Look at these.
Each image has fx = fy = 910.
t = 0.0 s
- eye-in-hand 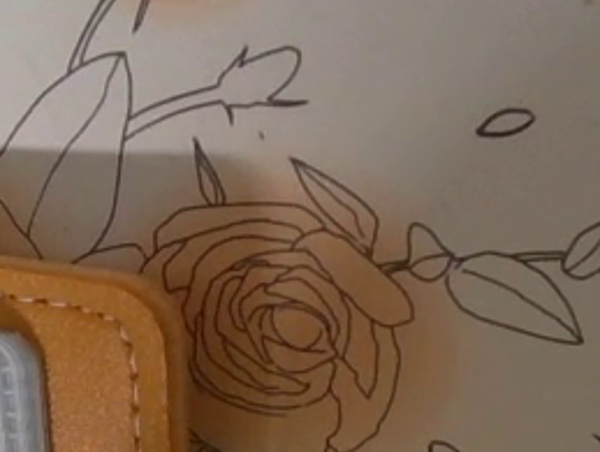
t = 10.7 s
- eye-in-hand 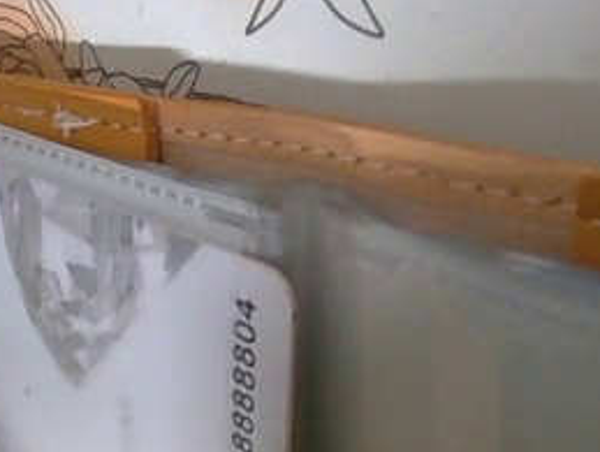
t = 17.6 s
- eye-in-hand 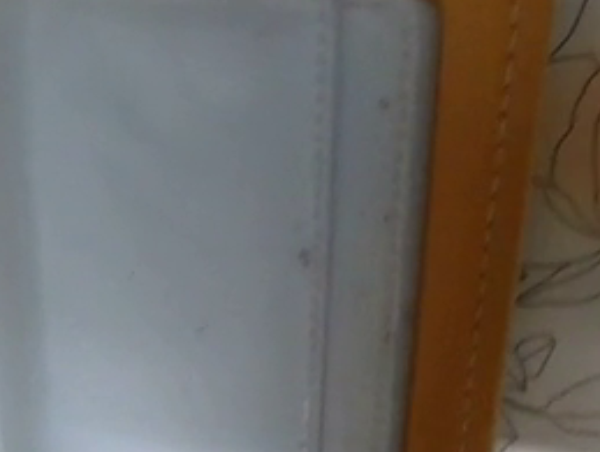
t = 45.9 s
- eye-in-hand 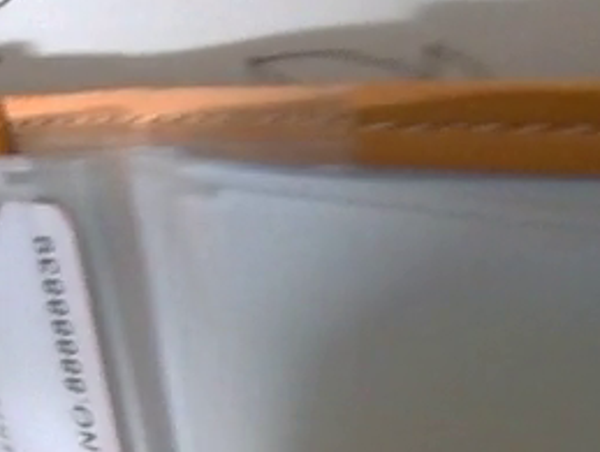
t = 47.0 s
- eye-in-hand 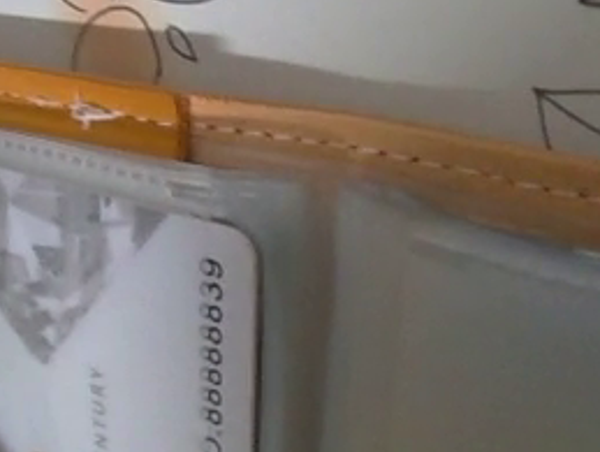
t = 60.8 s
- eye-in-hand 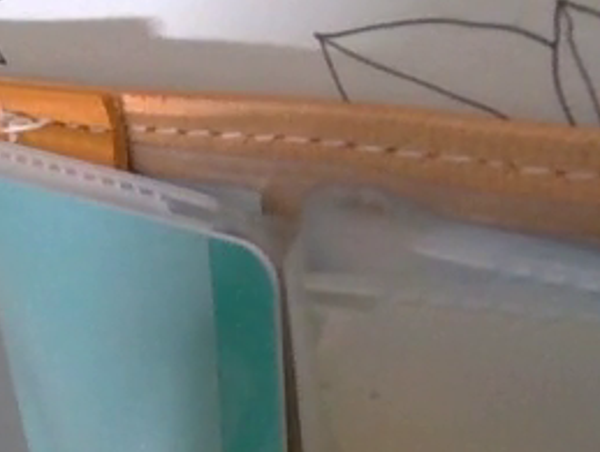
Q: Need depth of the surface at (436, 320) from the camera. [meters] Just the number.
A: 0.065
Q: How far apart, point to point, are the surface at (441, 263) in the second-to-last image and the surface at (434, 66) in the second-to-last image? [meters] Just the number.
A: 0.017
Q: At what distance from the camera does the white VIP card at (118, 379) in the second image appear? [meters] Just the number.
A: 0.092
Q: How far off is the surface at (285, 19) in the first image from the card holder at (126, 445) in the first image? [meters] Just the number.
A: 0.038
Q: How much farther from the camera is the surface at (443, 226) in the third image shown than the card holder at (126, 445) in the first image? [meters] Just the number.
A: 0.026
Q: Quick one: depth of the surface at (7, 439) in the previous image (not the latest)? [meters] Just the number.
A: 0.112
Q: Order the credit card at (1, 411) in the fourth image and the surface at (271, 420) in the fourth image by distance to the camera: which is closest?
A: surface at (271, 420) in the fourth image
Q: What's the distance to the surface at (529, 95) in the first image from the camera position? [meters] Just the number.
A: 0.073
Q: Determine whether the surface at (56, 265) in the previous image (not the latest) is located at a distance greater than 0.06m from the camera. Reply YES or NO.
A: YES.
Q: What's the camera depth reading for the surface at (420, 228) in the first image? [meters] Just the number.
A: 0.077
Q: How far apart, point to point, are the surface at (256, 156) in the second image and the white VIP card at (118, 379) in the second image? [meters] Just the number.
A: 0.028
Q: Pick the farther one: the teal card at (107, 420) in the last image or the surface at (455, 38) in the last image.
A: teal card at (107, 420) in the last image
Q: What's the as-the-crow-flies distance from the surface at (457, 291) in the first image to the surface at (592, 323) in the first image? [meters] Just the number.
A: 0.011
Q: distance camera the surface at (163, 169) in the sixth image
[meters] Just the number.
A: 0.075
